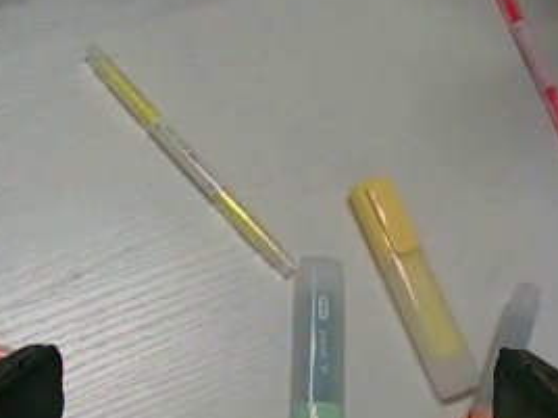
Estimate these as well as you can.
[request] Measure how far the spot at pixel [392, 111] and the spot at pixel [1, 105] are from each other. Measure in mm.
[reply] The distance is about 206 mm.
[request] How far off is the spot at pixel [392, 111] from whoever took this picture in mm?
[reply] Roughly 461 mm.
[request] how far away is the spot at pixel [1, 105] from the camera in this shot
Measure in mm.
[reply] Looks like 403 mm.
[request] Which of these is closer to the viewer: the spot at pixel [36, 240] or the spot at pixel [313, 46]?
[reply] It's the spot at pixel [36, 240].
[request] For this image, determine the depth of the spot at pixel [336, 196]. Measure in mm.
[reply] Roughly 427 mm.
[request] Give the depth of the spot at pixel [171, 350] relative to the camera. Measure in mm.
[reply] Roughly 369 mm from the viewpoint.
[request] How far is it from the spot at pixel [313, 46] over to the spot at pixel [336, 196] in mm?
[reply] My estimate is 94 mm.
